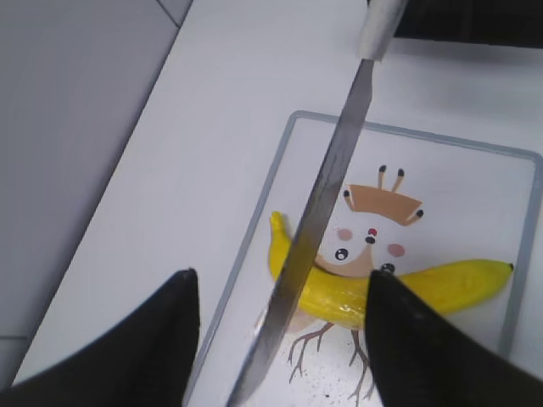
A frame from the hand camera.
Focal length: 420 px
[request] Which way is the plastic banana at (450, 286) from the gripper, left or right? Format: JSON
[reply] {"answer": "right"}
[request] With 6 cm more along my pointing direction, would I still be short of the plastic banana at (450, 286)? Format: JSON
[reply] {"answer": true}
